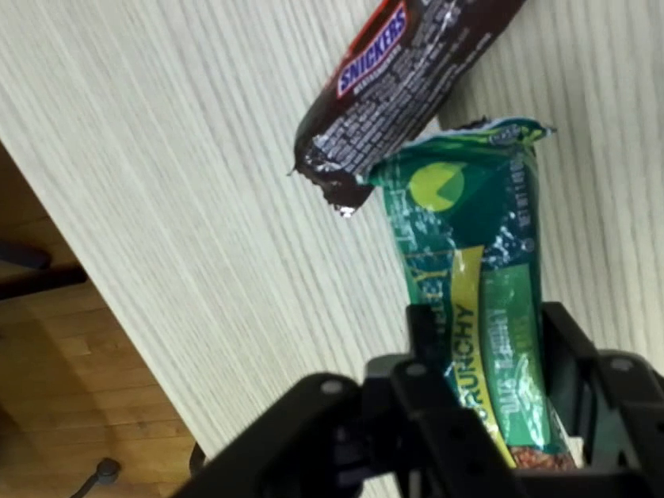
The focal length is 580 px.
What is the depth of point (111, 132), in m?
0.228
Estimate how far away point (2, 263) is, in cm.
132.1
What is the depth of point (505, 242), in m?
0.144
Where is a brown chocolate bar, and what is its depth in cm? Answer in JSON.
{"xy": [423, 40], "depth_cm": 15.8}
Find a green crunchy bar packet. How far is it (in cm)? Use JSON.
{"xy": [458, 181], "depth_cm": 14.0}
